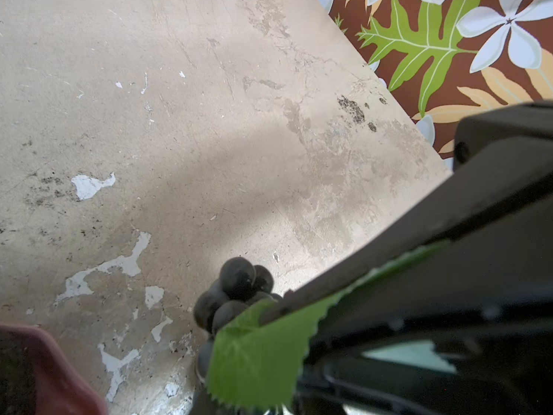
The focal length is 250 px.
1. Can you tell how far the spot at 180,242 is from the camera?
I'd say 0.210 meters.
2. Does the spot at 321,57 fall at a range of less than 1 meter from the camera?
Yep.
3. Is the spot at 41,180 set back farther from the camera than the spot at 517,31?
Nope.
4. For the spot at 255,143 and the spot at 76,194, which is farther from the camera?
the spot at 255,143
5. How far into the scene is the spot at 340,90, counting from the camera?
Roughly 0.436 meters from the viewpoint.
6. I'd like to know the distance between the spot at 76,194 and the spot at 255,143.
roughly 0.179 meters
